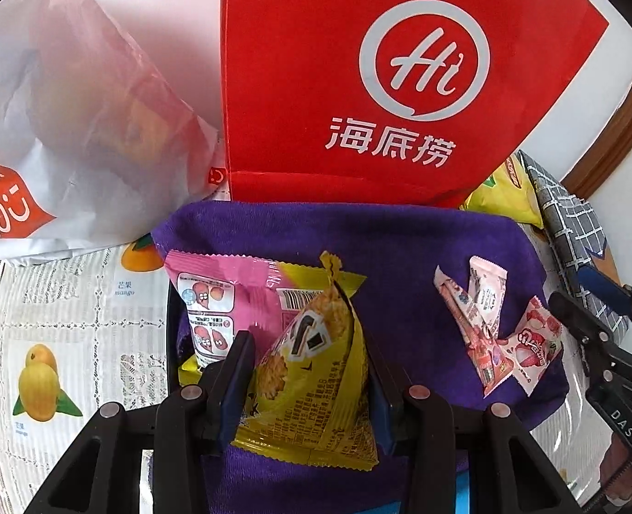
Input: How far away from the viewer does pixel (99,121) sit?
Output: 10.3cm, roughly.
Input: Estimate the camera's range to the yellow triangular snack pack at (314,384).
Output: Looks like 7.7cm.
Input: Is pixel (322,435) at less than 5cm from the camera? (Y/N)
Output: N.
